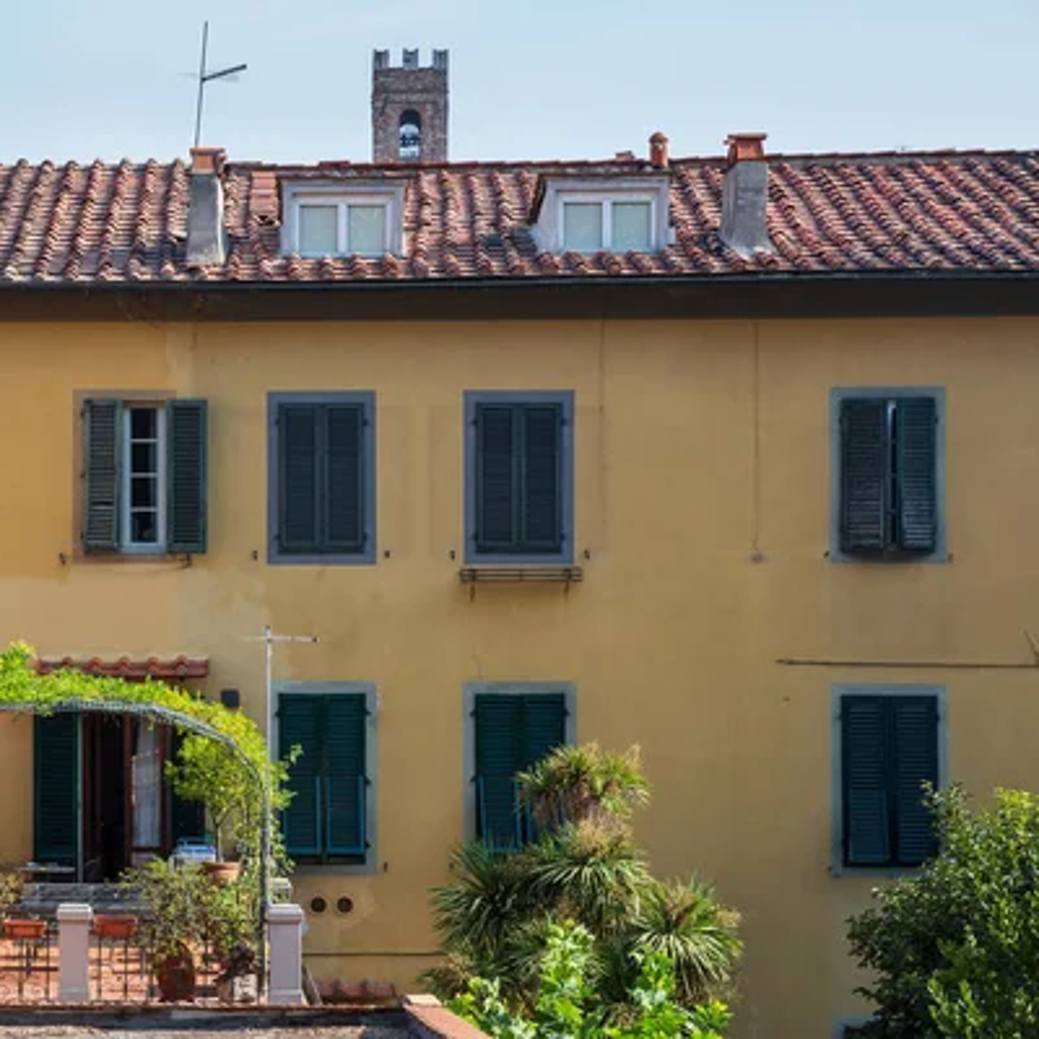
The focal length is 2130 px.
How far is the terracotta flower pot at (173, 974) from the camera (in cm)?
1503.9
